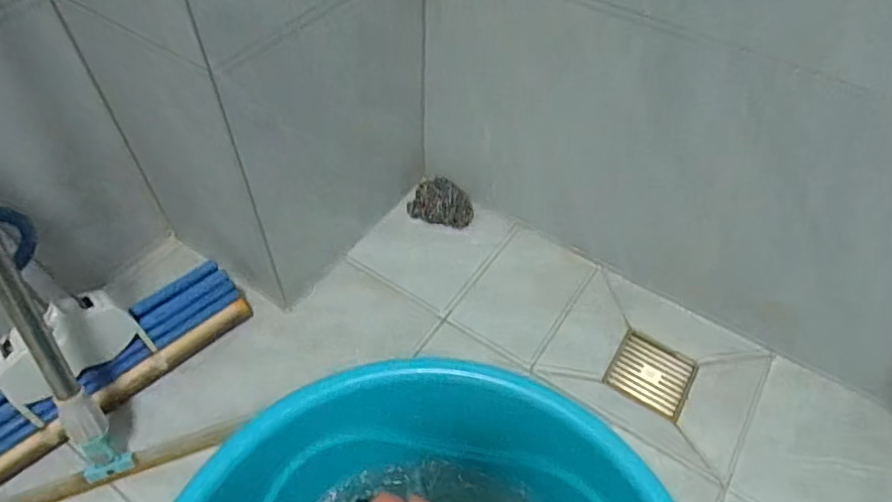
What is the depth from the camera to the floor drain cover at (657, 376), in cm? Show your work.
Edges: (613, 357), (687, 396)
Physical span across the line of sight: about 11.5 cm
Span in the image = sqrt((687 - 613)^2 + (396 - 357)^2) = 84 px
Focal length: about 570 px
Depth = focal length * physical span / span in the image = 570 * 11.5 / 84 = 78.0 cm
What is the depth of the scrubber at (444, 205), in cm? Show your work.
Edges: (406, 208), (473, 208)
Physical span across the line of sight: about 10.9 cm
Span in the image = 473 - 406 = 67 px
Depth = focal length * physical span / span in the image = 570 * 10.9 / 67 = 92.7 cm
